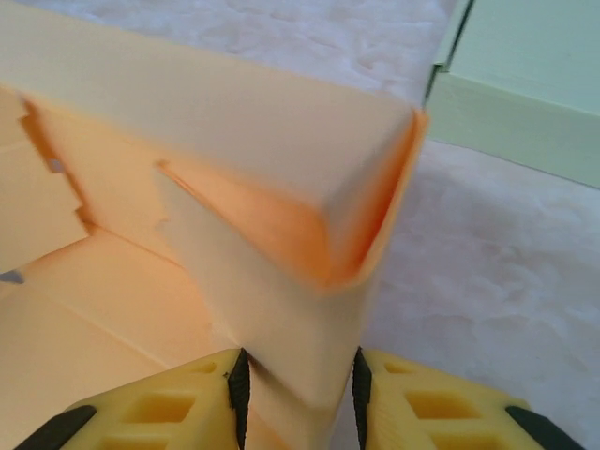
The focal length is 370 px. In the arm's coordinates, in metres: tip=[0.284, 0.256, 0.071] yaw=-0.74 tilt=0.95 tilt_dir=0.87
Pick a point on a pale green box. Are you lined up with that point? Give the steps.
Pale green box: pixel (513, 93)
Where the gripper would land if lowered vertically: (302, 368)
Gap right in the image ≈ 0.095 m
Gap up in the image ≈ 0.120 m
Image right, in the arm's axes = (cos(yaw), sin(yaw)) = (cos(-0.74), sin(-0.74)) = (0.738, -0.674)
Image up, in the arm's axes = (-sin(yaw), cos(yaw)) = (0.674, 0.738)
Move = gap right · image right + gap up · image up = 0.095 · (0.738, -0.674) + 0.120 · (0.674, 0.738) = (0.151, 0.025) m
New position = tip + move = (0.284, 0.256) + (0.151, 0.025) = (0.435, 0.281) m
Length of the move = √(0.151² + 0.025²) = 0.153 m
Lined up (within 0.02 m)? 0.153 ≥ 0.02, so no
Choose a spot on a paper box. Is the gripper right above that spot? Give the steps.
Paper box: pixel (269, 173)
Where the gripper would land if lowered vertically: (302, 368)
Gap right in the image ≈ -0.004 m
Gap up in the image ≈ 0.024 m
Image right, in the arm's axes = (cos(yaw), sin(yaw)) = (cos(-0.74), sin(-0.74)) = (0.738, -0.674)
Image up, in the arm's axes = (-sin(yaw), cos(yaw)) = (0.674, 0.738)
Move = gap right · image right + gap up · image up = -0.004 · (0.738, -0.674) + 0.024 · (0.674, 0.738) = (0.013, 0.020) m
New position = tip + move = (0.284, 0.256) + (0.013, 0.020) = (0.297, 0.276) m
Length of the move = √(0.013² + 0.020²) = 0.024 m
Lined up (within 0.02 m)? 0.024 ≥ 0.02, so no
